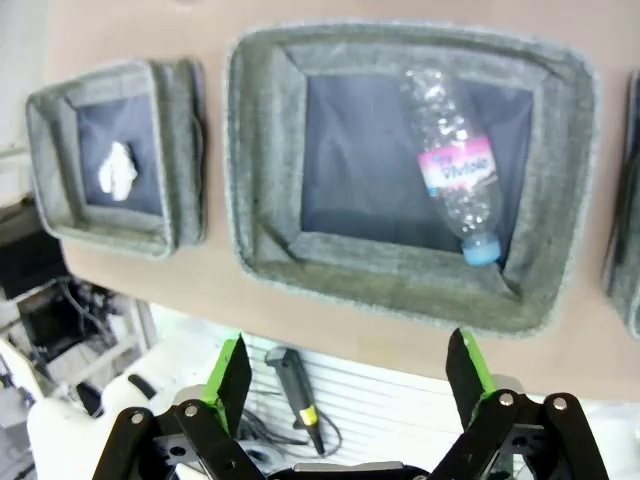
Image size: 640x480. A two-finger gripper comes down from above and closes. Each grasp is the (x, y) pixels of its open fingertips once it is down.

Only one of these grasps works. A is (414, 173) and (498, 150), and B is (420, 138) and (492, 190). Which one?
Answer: A

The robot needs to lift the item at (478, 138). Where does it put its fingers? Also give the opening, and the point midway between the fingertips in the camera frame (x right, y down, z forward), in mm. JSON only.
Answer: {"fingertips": [[411, 174], [502, 151]], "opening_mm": 81, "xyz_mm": [115, -72, 284]}

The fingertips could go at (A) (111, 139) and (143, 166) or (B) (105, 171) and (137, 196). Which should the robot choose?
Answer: B

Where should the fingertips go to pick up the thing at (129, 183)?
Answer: [[118, 135], [130, 202]]

